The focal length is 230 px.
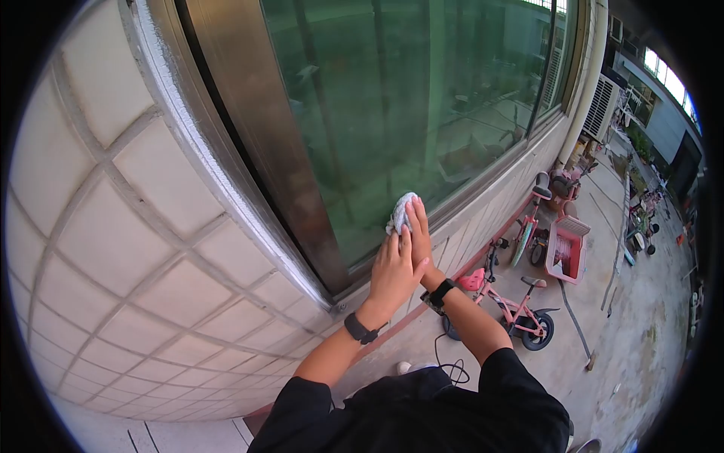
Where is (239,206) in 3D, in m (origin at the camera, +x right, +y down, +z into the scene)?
(-0.121, -0.022, 0.214)

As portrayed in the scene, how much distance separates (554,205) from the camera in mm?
1638

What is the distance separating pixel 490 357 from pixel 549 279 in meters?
1.93

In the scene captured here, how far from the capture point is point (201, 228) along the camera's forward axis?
167mm

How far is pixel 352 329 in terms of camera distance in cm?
36.3

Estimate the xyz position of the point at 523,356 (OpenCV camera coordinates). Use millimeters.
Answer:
(1162, 898, 1139)

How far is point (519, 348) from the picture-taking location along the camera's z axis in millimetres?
1157

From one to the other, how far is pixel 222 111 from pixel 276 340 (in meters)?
0.41

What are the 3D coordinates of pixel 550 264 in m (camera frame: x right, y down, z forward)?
(1.435, 0.268, 1.282)

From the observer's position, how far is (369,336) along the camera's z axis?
367 millimetres

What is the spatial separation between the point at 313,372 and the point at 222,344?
0.16m

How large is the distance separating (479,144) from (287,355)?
2.16 m

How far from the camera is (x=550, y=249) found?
4.330 feet

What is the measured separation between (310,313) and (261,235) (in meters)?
0.22

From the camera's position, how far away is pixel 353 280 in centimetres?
54.6

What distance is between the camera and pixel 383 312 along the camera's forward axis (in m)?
0.37

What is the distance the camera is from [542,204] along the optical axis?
73.07 inches
